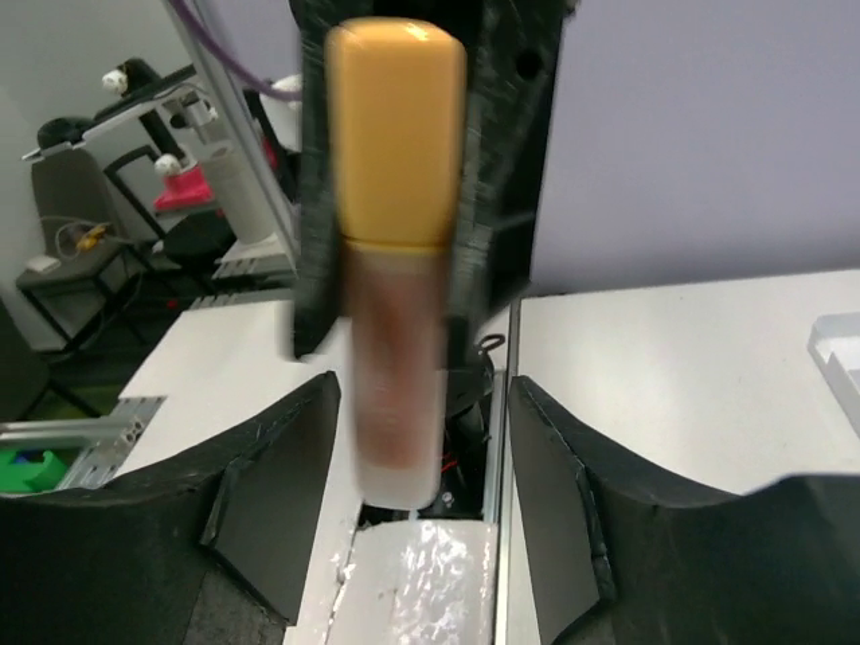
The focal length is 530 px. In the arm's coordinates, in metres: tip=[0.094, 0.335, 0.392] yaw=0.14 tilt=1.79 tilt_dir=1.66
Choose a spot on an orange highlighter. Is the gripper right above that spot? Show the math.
Orange highlighter: at (395, 70)
Going straight down, the gripper lands at: (420, 386)
Gap right in the image ≈ 0.015 m (as if seen from straight overhead; perspective puts the point's pixel left of the landing spot)
Gap up in the image ≈ -0.004 m
Image right, in the arm's axes = (cos(yaw), sin(yaw)) = (cos(0.14), sin(0.14)) = (0.990, 0.140)
Image up, in the arm's axes = (-sin(yaw), cos(yaw)) = (-0.140, 0.990)
Move = gap right × image right + gap up × image up = 0.015 × (0.990, 0.140) + (-0.004) × (-0.140, 0.990) = (0.015, -0.002) m
Goal = tip + move = (0.094, 0.335) + (0.015, -0.002) = (0.109, 0.333) m
Length of the move = √(0.015² + (-0.002)²) = 0.015 m
Lined up (within 0.02 m)? 0.015 < 0.02, so yes
